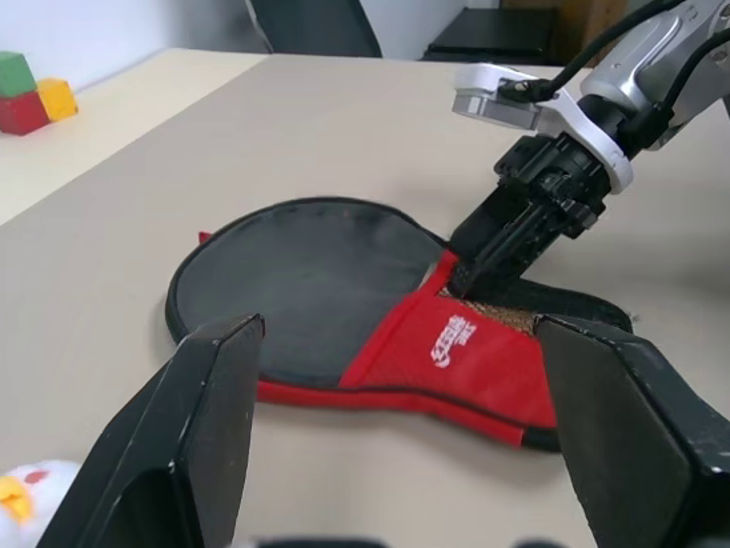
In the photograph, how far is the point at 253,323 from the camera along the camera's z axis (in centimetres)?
9.8

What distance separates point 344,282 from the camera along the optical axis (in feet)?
1.096

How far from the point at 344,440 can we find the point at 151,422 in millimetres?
202

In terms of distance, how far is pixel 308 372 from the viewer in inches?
10.66

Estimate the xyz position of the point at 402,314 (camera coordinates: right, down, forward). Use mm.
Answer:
(21, 22, 286)

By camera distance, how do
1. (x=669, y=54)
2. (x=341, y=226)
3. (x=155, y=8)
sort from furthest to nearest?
(x=155, y=8) → (x=341, y=226) → (x=669, y=54)

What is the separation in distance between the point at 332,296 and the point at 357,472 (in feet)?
0.375

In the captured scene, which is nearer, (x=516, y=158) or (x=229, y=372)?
(x=229, y=372)

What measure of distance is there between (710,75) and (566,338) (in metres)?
0.262

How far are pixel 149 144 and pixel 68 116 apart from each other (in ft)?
0.632

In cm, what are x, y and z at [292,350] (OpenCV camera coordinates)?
(-3.9, 4.2, 28.6)

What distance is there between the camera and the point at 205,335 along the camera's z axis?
0.082 metres

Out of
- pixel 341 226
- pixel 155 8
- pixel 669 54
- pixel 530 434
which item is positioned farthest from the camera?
pixel 155 8

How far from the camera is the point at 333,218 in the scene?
396 mm

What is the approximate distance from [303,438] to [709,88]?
28.0 centimetres

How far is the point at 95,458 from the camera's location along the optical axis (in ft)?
0.200

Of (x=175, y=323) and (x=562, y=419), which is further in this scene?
(x=175, y=323)

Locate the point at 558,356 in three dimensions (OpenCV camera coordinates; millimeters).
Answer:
(35, 15, 96)

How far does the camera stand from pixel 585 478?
0.082 metres

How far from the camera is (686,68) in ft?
0.886

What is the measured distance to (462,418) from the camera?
237mm

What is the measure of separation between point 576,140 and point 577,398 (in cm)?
23.3
